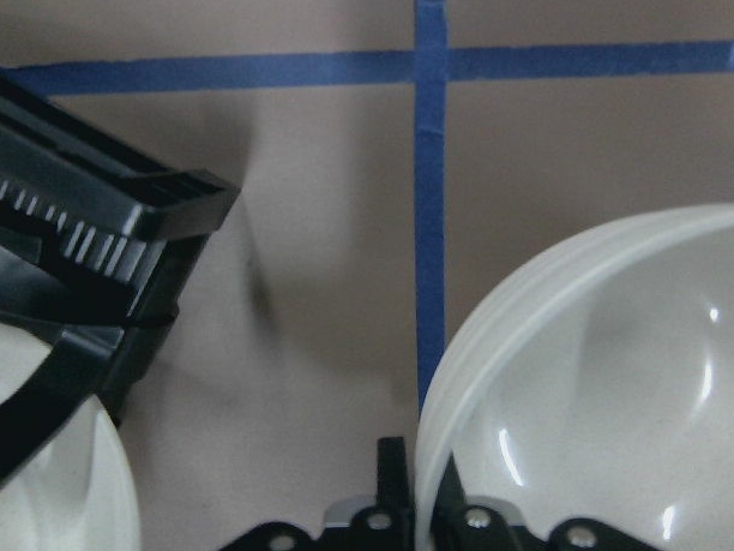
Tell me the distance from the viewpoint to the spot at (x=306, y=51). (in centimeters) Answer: around 19.4 cm
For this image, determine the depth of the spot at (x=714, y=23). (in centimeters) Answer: around 19.7 cm
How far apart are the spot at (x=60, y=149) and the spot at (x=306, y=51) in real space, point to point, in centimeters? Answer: around 9.0 cm
